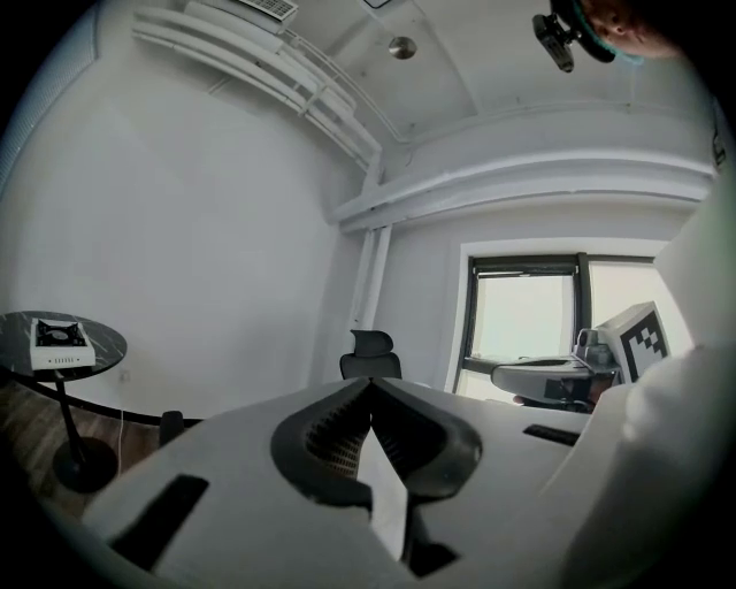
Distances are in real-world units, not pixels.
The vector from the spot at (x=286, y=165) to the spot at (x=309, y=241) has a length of 0.79 m.
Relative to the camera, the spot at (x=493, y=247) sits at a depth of 1.21 m.
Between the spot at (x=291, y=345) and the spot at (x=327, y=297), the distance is 0.59 m.
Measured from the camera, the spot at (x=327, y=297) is 1.77 m away.
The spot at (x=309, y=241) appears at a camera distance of 1.60 m.
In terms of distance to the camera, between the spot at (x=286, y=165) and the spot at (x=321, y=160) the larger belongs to the spot at (x=321, y=160).
